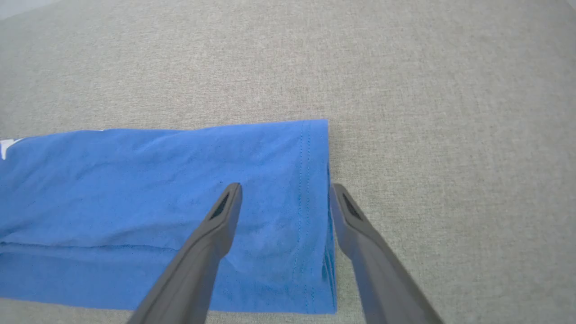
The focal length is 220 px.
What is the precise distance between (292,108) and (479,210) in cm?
15.1

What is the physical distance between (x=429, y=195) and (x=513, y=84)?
122mm

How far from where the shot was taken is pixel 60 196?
17.6 centimetres

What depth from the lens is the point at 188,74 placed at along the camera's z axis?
0.211 metres

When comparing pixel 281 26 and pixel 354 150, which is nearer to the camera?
pixel 354 150

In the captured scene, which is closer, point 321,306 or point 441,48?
point 321,306

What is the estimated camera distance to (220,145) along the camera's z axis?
16.1 centimetres

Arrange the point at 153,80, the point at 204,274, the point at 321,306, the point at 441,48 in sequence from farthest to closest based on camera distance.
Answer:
the point at 153,80 > the point at 441,48 > the point at 321,306 > the point at 204,274

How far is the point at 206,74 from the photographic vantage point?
208 mm

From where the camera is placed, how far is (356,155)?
6.52 inches

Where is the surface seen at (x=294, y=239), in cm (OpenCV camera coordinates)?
(0.5, 5.0, 14.1)

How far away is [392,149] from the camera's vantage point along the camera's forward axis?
6.43 inches

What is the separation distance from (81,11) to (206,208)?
36.0 centimetres

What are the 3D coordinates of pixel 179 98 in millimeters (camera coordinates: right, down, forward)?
(-98, -57, 202)

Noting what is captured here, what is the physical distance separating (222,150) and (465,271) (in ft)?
0.593

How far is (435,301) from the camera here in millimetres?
136

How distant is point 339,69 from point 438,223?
0.461 feet

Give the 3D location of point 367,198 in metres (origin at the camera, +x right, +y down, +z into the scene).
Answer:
(0.057, 0.026, 0.157)

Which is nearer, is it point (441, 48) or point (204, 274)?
point (204, 274)

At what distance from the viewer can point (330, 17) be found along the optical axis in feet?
0.702

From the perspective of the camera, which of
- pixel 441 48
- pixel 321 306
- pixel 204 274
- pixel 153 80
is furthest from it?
pixel 153 80

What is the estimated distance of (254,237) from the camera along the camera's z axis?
144mm

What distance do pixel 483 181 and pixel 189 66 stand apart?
0.863 feet
